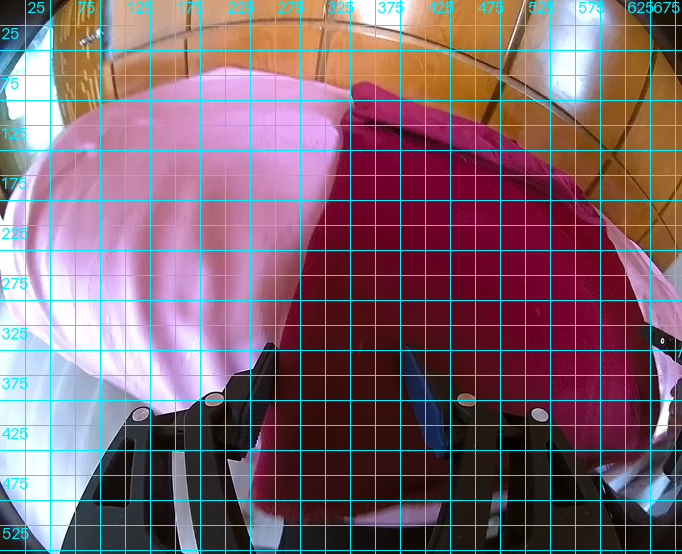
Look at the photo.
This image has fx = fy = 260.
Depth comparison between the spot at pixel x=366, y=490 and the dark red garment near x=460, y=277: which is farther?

the dark red garment near x=460, y=277

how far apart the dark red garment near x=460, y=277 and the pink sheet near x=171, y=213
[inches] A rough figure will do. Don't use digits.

nine inches

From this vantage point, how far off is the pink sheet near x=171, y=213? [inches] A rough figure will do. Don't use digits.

six inches

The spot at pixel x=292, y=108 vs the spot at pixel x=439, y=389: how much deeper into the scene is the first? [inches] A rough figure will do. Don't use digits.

nine inches

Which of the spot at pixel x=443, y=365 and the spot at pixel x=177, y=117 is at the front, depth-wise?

the spot at pixel x=443, y=365

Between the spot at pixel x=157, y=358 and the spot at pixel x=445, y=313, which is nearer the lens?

the spot at pixel x=157, y=358

